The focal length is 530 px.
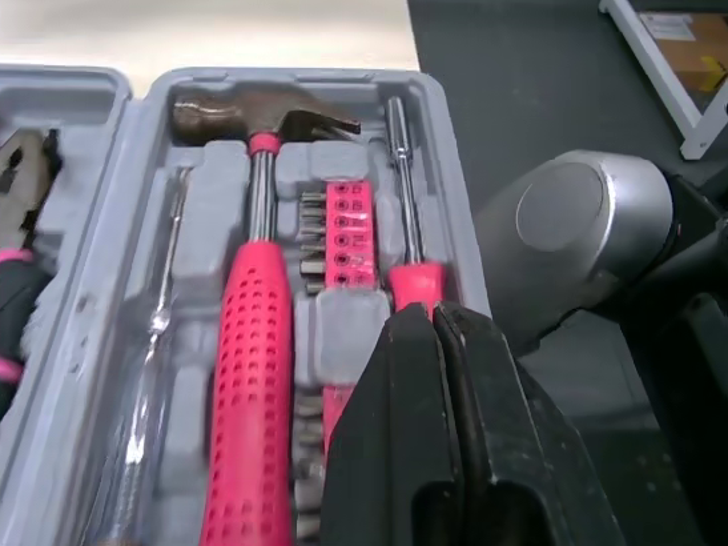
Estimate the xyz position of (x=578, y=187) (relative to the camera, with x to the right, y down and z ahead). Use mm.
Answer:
(133, -53, 316)

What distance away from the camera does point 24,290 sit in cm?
15.7

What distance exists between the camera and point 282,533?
123 millimetres

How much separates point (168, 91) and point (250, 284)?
9.6 cm

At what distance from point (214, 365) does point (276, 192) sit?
65 mm

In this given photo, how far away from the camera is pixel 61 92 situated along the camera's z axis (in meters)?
0.209

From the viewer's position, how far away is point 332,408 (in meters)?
0.141

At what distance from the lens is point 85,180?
181 millimetres

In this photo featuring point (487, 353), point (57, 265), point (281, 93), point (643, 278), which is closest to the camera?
point (487, 353)

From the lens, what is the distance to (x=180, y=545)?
130 mm

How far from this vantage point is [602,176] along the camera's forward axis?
29.9 centimetres

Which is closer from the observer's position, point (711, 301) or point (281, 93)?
point (281, 93)

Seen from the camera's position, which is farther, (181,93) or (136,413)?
(181,93)

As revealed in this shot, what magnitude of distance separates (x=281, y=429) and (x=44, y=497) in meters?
0.055

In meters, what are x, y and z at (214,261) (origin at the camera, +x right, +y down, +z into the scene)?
(-0.047, -0.004, 0.166)

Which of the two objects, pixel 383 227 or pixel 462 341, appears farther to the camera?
pixel 383 227

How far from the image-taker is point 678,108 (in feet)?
4.085

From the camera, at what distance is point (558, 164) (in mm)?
335

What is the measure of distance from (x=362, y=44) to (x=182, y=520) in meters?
0.236

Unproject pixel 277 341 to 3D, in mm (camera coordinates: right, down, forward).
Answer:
(-24, 19, 149)

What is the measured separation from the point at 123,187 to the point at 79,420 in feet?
0.261

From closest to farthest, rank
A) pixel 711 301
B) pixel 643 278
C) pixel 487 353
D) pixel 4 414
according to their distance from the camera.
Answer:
1. pixel 487 353
2. pixel 4 414
3. pixel 711 301
4. pixel 643 278
